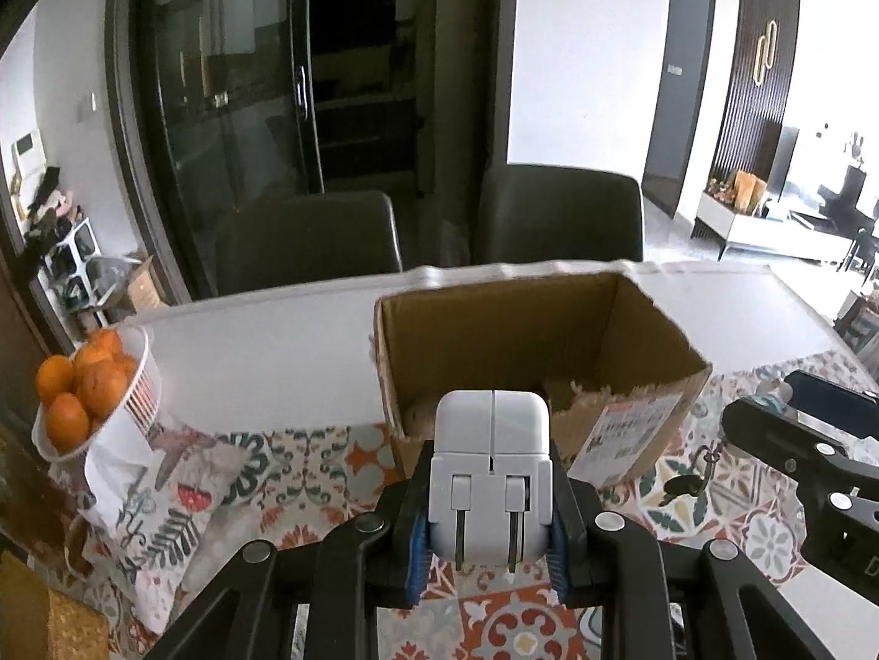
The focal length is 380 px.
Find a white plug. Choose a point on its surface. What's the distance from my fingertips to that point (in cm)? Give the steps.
Where the fingertips would meet: pixel (487, 455), depth ≈ 13.1 cm
White plug: pixel (490, 467), depth ≈ 8.7 cm
Ahead = object depth - fingertip depth = 8.7 - 13.1 = -4.4 cm
Right of the fingertips ≈ 0.1 cm
Down from the fingertips ≈ -0.9 cm
Straight-line distance = √(ahead² + right² + down²) = √((-4.4)² + 0.1² + (-0.9)²) = 4.5 cm
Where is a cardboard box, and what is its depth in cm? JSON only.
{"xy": [617, 374], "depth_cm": 39.0}
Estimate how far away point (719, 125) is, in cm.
195.3
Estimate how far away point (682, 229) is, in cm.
266.8
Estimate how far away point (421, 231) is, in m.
1.689
